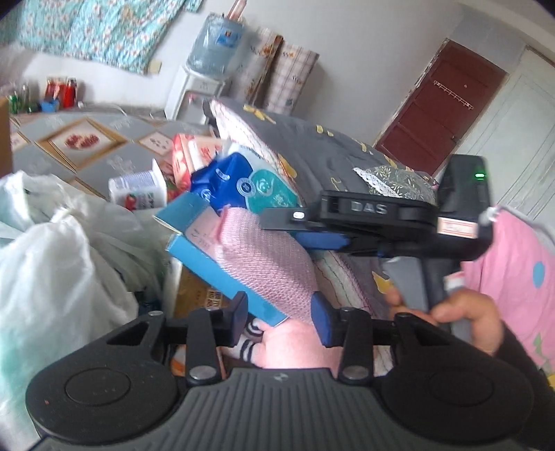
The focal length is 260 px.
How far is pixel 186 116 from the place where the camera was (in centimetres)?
136.9

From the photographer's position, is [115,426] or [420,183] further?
[420,183]

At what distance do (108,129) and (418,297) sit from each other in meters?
0.516

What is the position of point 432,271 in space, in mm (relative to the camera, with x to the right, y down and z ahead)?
(134, 31, 201)

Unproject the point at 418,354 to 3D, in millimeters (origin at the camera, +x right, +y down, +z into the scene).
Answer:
(41, 35, 63)

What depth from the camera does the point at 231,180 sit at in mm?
244

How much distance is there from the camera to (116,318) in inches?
4.68

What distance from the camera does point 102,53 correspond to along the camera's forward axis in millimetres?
956

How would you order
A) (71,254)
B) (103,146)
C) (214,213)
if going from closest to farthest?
(71,254), (214,213), (103,146)

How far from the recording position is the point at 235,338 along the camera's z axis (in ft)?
0.331

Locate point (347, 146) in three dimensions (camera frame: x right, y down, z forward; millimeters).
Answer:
(189, -256, 688)

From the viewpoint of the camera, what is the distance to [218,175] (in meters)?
0.243

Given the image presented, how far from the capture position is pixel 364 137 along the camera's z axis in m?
2.411

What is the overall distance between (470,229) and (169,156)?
0.415m

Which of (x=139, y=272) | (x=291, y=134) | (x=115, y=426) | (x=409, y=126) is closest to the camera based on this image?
(x=115, y=426)

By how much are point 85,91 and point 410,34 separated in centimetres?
260.2

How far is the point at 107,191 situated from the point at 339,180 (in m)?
0.434

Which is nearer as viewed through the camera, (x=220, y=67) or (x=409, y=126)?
(x=220, y=67)

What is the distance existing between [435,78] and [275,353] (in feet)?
9.416

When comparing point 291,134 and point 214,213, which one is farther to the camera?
point 291,134

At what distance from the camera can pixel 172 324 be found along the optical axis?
9.0 cm

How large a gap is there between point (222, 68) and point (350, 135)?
1.458 m

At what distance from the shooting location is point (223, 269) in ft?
0.588
